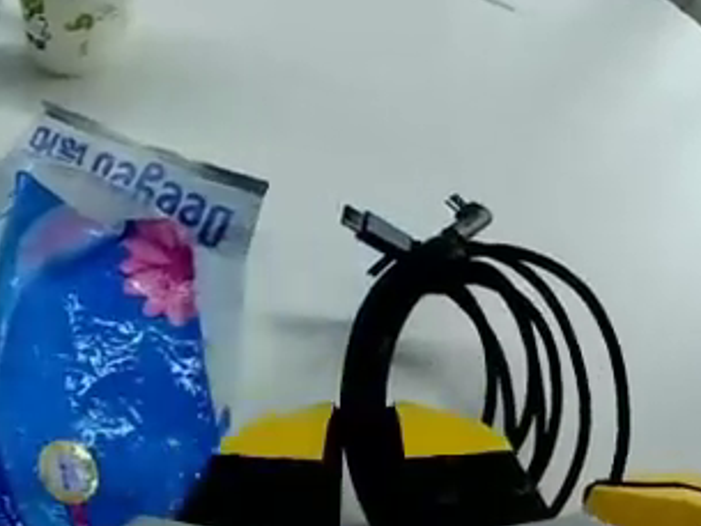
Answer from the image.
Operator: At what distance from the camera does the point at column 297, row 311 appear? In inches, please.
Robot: approximately 7.4 inches
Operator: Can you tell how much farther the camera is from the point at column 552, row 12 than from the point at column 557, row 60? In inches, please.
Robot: approximately 2.7 inches
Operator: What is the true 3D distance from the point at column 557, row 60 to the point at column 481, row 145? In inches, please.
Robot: approximately 7.8 inches
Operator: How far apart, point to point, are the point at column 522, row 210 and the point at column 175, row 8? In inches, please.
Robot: approximately 9.3 inches
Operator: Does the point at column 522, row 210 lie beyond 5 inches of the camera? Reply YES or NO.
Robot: YES
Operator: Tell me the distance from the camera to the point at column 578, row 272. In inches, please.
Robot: approximately 10.4 inches
